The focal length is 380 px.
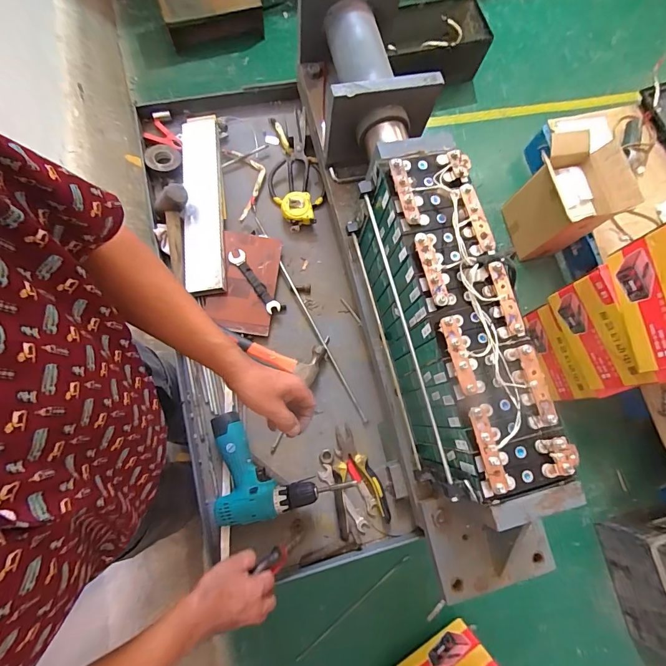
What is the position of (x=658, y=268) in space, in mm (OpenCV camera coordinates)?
(850, -169, 982)

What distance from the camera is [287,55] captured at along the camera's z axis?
175.9 centimetres

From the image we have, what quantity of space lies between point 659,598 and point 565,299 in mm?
1005

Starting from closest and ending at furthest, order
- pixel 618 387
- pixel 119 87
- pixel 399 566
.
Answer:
pixel 618 387 < pixel 399 566 < pixel 119 87

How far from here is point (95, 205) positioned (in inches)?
12.82

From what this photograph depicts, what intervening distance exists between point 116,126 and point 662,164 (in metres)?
2.320

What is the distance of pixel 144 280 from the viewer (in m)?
0.421

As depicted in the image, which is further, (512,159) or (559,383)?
(512,159)

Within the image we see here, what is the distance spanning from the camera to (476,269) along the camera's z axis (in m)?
0.521

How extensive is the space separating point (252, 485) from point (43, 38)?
5.793 feet

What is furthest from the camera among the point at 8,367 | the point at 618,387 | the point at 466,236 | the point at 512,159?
the point at 512,159

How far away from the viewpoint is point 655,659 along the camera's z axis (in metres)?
1.263

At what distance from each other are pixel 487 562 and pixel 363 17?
994mm

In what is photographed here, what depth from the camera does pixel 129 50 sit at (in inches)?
63.56

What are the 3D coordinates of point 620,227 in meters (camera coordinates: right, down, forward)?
(1.157, -0.426, 1.514)

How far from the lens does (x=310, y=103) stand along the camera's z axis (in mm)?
809

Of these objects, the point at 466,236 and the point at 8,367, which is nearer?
the point at 8,367

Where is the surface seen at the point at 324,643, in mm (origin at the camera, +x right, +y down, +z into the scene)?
(-29, 1055, 1276)

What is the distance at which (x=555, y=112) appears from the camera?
1703 mm

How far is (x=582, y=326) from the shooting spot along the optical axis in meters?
1.239

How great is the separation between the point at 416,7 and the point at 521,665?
2.632m

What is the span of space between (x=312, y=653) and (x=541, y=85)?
2.689 m
